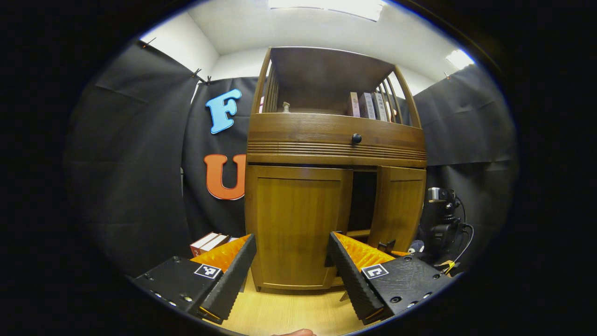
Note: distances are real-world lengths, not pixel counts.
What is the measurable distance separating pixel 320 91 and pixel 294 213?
2.533ft

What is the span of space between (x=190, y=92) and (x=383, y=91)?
1183 mm

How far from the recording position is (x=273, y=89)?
590 millimetres

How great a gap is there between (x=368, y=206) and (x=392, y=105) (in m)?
0.570

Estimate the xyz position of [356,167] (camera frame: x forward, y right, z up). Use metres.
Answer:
(0.354, 0.146, 0.006)

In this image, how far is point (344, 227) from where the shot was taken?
35.3 cm

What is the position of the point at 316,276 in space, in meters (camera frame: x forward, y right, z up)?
(0.360, 0.061, -0.386)

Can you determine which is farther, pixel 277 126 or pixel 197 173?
pixel 197 173

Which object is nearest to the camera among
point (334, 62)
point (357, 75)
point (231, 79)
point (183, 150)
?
point (334, 62)

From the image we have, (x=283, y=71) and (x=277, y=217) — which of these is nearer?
(x=277, y=217)

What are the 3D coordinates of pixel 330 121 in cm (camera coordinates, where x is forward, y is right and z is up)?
(35.9, 8.5, 14.1)

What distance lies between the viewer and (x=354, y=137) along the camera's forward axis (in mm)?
341

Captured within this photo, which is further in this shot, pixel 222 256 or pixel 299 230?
pixel 299 230

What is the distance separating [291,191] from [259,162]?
4.24 inches

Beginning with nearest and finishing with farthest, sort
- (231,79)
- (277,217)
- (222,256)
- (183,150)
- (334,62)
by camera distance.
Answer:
(222,256), (277,217), (334,62), (183,150), (231,79)

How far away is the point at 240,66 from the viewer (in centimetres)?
92.6

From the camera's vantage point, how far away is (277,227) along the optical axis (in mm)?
348

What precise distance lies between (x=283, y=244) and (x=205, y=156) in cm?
71.6

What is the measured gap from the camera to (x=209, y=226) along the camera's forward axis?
2.464ft

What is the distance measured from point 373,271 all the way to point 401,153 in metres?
0.405

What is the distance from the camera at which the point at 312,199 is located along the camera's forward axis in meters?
0.350

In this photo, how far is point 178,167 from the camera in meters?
0.651

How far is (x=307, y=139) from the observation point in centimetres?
35.3
